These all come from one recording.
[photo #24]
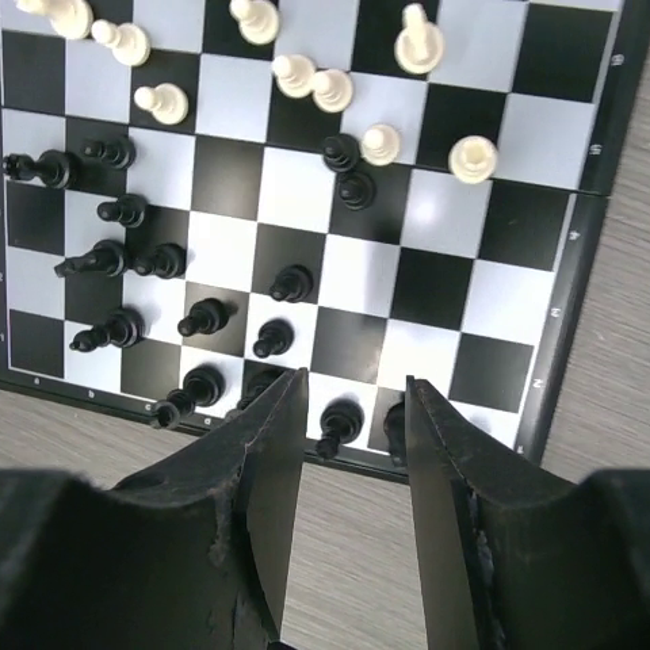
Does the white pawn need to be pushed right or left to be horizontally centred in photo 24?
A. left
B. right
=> B
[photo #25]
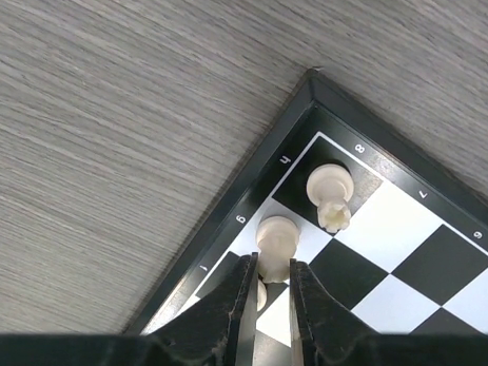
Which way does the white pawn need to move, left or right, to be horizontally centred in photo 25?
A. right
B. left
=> B
